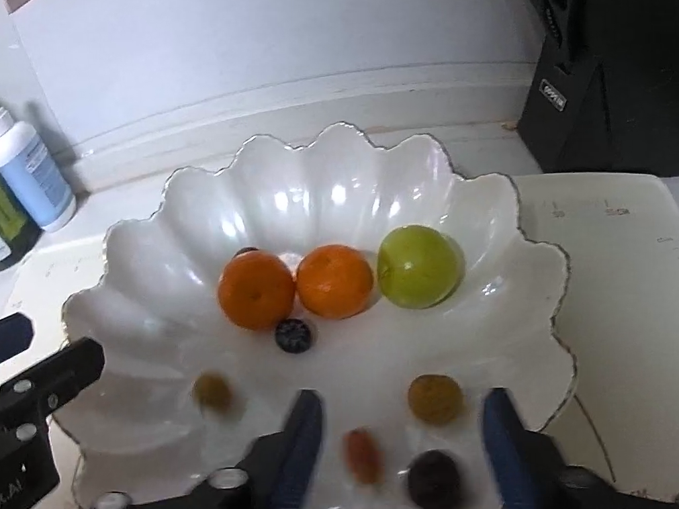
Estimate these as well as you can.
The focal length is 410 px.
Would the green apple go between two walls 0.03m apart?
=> nope
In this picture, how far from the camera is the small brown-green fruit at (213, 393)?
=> 0.218m
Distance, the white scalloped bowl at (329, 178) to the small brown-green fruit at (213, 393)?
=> 0.161m
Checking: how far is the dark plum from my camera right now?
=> 0.157m
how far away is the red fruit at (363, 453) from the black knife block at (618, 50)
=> 0.304m
